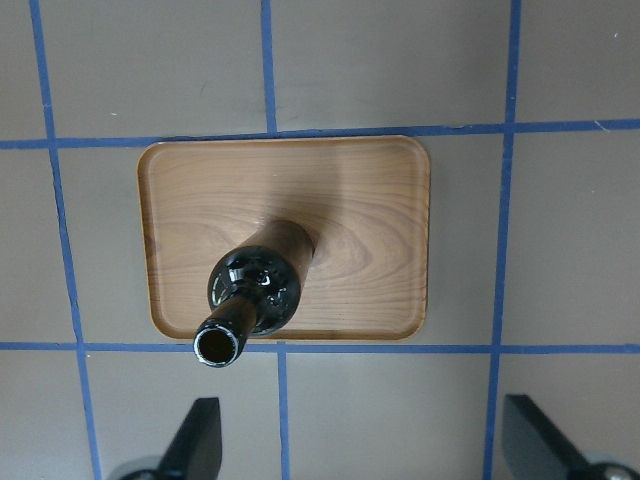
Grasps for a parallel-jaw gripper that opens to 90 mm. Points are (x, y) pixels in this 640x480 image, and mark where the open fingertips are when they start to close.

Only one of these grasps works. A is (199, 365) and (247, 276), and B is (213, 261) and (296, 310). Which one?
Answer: A

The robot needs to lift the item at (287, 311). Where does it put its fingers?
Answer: [[181, 292], [289, 329]]

